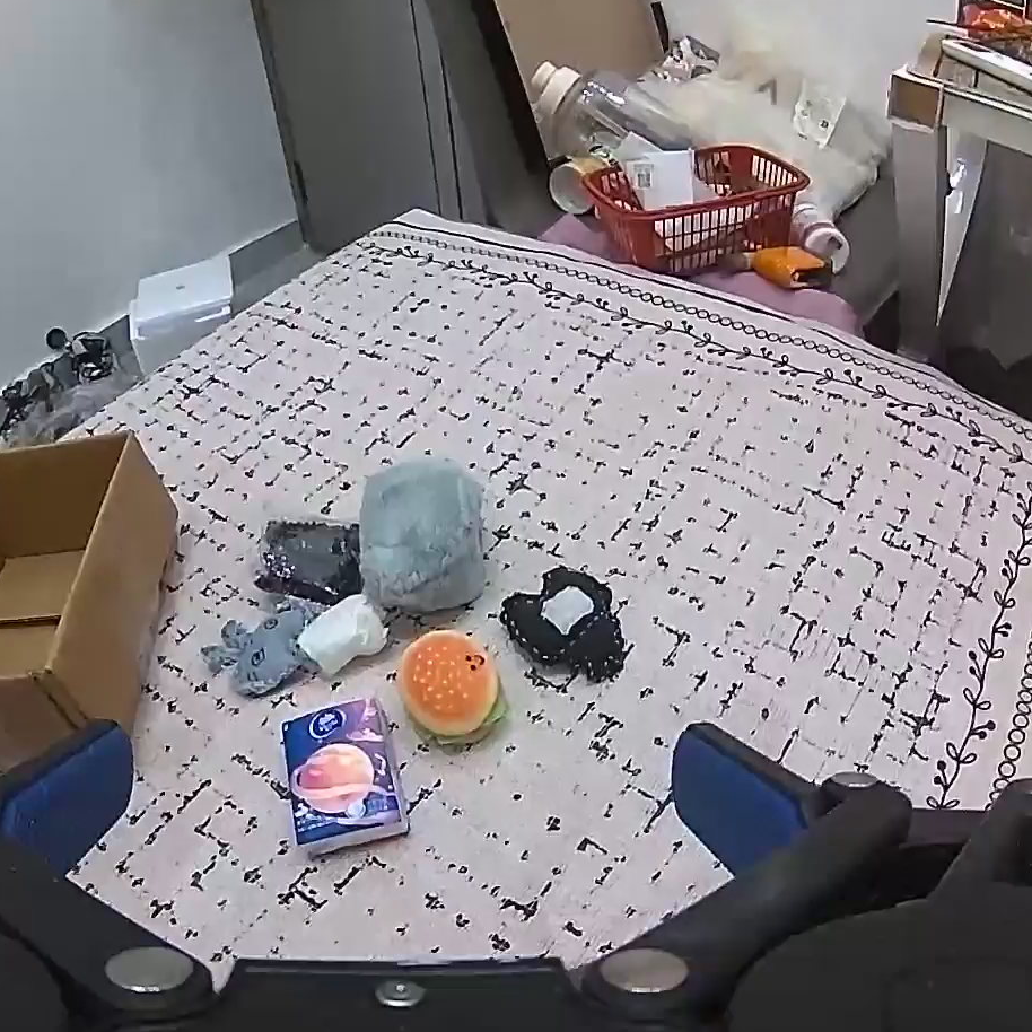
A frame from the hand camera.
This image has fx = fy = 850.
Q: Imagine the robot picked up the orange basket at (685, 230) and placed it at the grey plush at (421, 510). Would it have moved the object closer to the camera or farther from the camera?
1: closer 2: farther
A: 1
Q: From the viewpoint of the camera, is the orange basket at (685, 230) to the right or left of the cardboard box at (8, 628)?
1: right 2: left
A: 1
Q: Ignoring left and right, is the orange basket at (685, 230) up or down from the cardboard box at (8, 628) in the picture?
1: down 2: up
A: 2
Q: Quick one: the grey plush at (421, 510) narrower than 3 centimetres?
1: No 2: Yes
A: 1
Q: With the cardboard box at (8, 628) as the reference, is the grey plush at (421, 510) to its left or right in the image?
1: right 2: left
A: 1
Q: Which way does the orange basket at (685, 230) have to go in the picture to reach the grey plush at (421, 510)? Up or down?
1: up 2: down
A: 2
